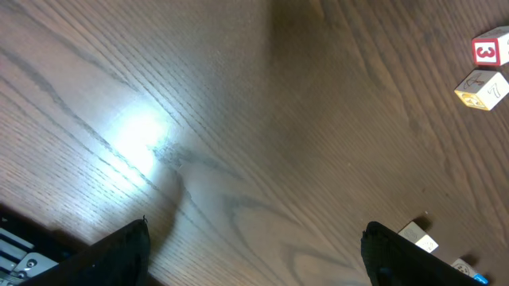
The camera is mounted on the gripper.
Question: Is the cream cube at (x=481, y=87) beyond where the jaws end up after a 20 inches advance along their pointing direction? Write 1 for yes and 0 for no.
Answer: 0

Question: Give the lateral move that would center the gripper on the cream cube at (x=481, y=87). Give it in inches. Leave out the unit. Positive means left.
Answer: -9.4

